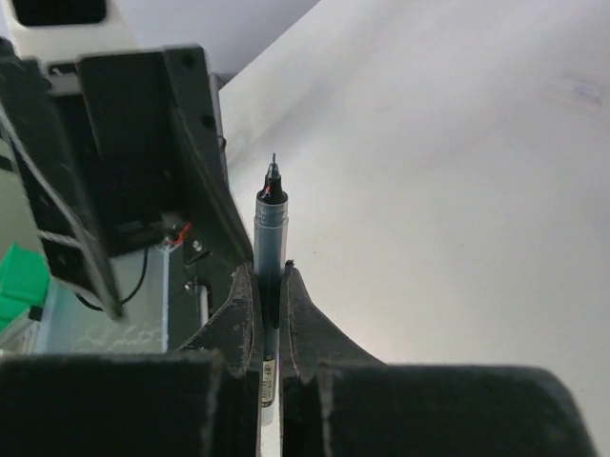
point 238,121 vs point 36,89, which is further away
point 238,121
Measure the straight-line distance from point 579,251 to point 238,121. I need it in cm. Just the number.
48.9
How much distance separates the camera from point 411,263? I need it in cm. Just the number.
35.3
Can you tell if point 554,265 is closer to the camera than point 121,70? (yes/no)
no
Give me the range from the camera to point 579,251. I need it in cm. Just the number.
28.3
